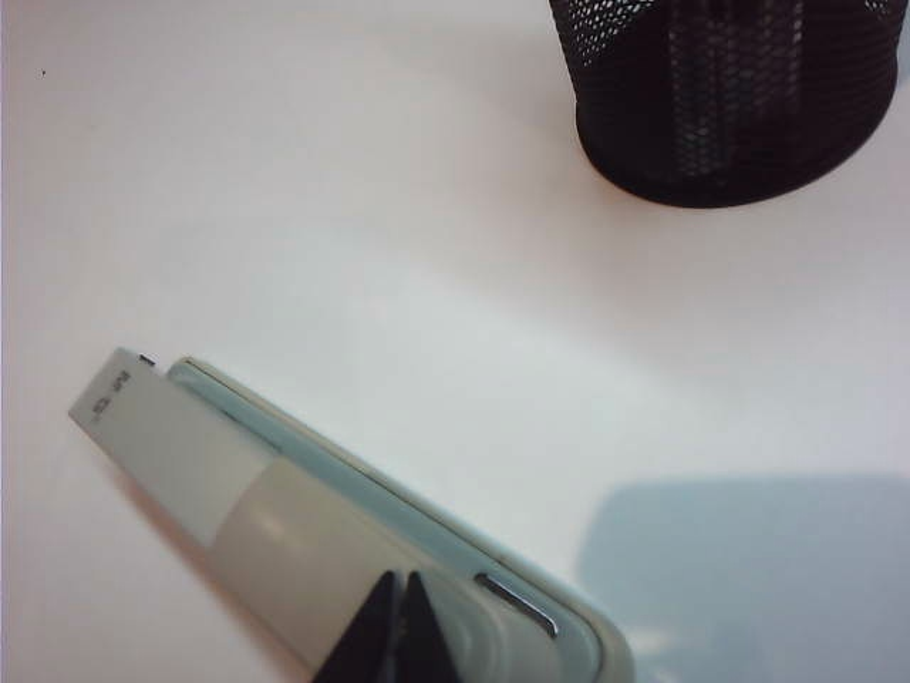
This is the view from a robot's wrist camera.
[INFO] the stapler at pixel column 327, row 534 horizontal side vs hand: Left.
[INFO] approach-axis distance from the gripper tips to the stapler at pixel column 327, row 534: 2 centimeters.
